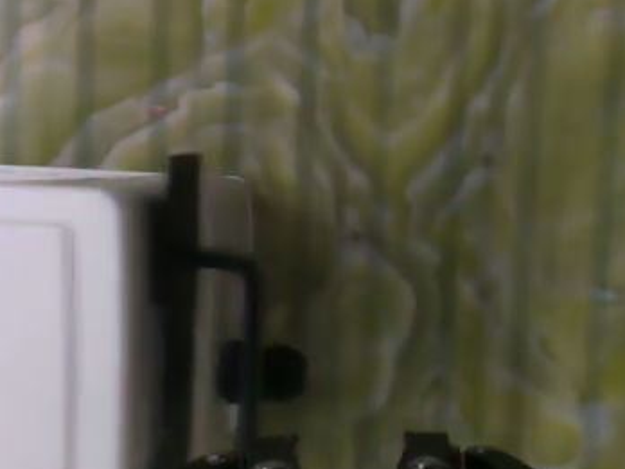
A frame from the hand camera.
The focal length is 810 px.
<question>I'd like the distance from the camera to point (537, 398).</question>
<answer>424 millimetres.</answer>
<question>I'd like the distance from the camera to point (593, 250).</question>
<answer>414 millimetres.</answer>
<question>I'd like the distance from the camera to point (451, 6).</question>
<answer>412 millimetres.</answer>
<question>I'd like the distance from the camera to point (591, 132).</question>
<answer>410 millimetres.</answer>
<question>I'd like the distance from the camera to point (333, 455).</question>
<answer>439 millimetres.</answer>
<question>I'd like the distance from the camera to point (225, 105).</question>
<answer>429 millimetres.</answer>
